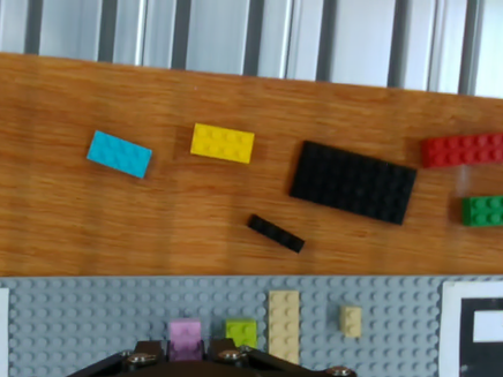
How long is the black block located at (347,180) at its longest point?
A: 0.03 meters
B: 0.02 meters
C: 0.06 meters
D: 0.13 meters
C
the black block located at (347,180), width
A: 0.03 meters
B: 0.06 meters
A
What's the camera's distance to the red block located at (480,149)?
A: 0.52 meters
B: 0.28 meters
B
